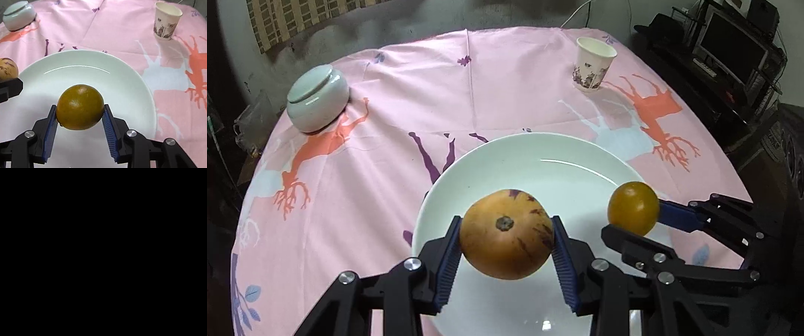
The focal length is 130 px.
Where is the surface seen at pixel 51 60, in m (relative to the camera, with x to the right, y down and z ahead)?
(-0.101, -0.047, 0.246)

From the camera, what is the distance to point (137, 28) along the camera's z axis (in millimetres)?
346

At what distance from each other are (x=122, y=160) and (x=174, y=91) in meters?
0.20

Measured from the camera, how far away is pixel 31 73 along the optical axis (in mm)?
234

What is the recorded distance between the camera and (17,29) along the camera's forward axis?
397 millimetres

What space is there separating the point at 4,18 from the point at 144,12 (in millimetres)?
517

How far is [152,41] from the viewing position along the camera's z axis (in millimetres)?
310

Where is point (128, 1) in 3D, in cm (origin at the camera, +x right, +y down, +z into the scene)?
(11.1, -31.9, 45.0)

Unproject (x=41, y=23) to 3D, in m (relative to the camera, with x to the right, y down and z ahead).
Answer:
(-0.207, -0.208, 0.389)

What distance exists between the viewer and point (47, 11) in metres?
0.45

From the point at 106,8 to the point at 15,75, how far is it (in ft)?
1.34

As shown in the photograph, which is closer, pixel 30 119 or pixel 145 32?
pixel 30 119

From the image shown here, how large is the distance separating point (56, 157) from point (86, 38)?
283 mm

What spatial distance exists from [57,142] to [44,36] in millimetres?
289

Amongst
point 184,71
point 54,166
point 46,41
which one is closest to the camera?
point 54,166

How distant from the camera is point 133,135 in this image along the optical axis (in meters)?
0.08

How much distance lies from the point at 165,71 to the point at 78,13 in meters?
0.35

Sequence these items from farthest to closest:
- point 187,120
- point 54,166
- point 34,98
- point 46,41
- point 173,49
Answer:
point 46,41
point 173,49
point 34,98
point 187,120
point 54,166

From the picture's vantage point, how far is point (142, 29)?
34.2cm

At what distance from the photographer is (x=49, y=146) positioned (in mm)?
78

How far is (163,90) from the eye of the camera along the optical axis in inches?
8.99

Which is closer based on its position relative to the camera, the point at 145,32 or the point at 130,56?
the point at 130,56

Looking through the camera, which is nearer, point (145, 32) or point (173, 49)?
point (173, 49)
